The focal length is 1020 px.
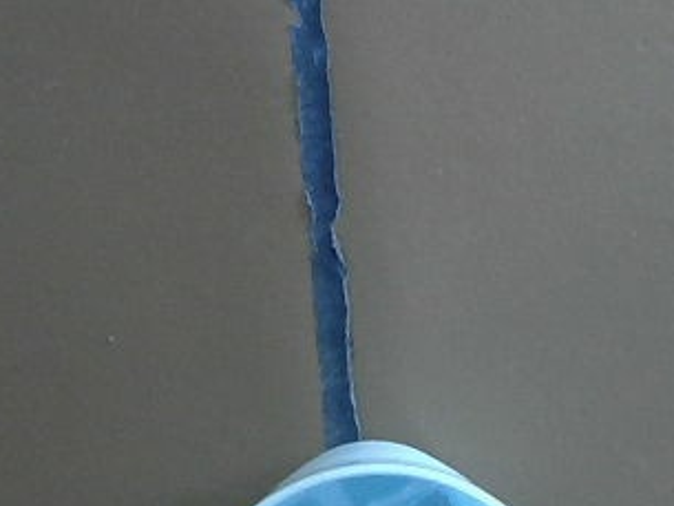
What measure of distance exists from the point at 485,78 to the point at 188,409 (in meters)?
0.12

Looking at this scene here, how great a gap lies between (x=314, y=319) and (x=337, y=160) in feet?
0.14

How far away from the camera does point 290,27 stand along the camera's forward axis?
0.28m

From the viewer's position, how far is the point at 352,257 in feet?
0.91

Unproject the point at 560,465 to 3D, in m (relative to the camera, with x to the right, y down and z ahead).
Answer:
(0.060, 0.057, 0.275)

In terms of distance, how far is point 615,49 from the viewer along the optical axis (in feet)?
0.90

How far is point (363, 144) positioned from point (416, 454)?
0.273 feet

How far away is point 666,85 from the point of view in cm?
27.4

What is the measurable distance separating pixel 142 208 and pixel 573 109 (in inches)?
4.72

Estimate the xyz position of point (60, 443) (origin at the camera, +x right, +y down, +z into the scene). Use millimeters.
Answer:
(-74, 51, 278)

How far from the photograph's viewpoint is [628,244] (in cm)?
27.4

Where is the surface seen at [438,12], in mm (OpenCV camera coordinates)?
(28, -66, 275)

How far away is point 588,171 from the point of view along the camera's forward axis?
27.4cm

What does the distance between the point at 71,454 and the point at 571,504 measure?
0.13 m

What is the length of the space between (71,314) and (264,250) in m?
0.05

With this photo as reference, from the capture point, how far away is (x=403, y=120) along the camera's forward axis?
0.28 meters

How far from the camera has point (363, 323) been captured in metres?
0.28

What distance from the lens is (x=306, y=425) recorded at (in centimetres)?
27.7
